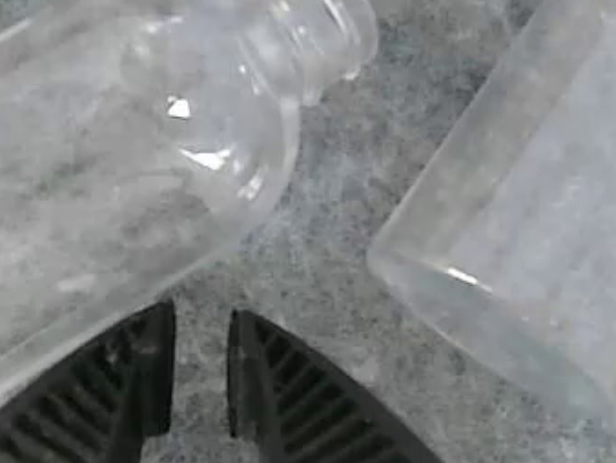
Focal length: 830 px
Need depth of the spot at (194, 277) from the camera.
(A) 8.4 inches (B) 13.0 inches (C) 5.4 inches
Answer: (C) 5.4 inches
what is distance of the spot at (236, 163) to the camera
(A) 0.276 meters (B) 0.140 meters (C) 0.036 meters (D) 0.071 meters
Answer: (B) 0.140 meters
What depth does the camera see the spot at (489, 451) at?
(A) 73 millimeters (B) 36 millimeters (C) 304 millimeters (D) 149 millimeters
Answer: (D) 149 millimeters
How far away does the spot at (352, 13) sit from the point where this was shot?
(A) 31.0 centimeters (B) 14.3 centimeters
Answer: (B) 14.3 centimeters
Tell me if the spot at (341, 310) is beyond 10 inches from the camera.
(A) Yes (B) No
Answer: (B) No
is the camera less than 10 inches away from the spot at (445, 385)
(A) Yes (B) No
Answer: (A) Yes
